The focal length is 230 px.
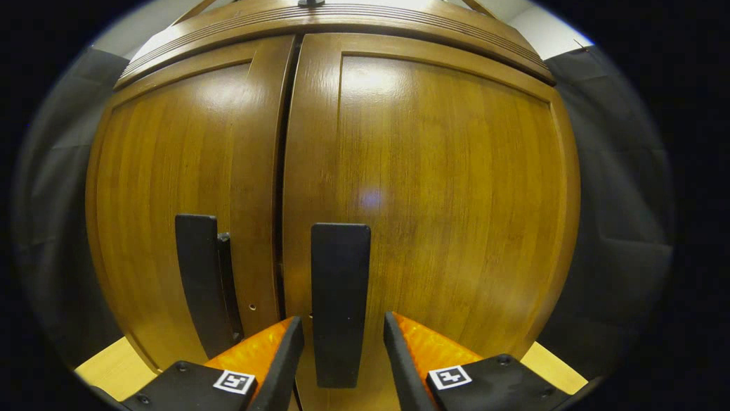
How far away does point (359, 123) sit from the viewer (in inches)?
6.05

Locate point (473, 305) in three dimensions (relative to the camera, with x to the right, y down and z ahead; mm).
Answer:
(105, 102, 171)

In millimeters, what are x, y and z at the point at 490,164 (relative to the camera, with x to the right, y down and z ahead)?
(105, -40, 163)

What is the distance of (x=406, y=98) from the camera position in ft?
0.51

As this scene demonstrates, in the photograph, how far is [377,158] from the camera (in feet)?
0.51

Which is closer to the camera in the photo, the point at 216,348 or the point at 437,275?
the point at 216,348

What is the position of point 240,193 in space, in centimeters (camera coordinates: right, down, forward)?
(-7.4, -1.0, 11.9)

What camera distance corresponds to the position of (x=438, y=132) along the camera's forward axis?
0.521ft

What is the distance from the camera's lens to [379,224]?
159 mm

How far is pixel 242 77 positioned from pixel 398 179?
169mm

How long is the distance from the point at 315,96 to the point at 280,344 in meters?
0.16

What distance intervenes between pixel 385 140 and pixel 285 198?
3.36 inches

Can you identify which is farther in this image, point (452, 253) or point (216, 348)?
point (452, 253)

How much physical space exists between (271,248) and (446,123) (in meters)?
0.16

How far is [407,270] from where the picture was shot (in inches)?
6.29

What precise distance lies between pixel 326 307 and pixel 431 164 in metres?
0.13

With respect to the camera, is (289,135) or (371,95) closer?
(289,135)

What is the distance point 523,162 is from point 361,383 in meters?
0.28

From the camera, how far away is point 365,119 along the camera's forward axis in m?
0.15

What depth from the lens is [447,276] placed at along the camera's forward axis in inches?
6.46

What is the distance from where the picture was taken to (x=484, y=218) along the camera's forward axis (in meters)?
0.17
